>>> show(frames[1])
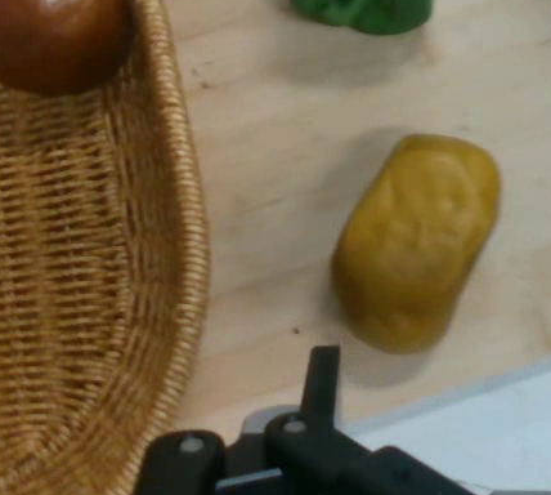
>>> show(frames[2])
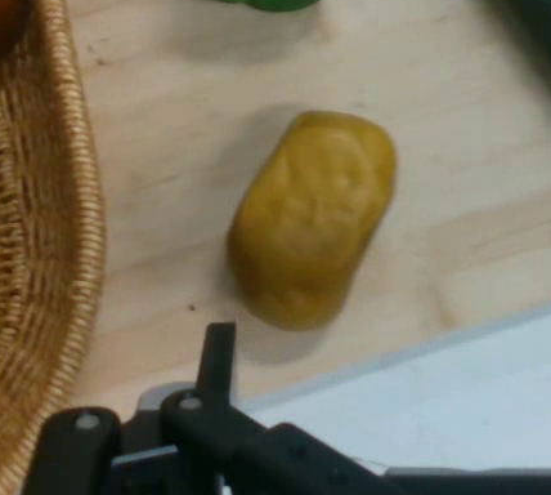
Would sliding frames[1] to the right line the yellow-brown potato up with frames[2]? No
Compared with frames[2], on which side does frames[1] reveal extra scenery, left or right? Left
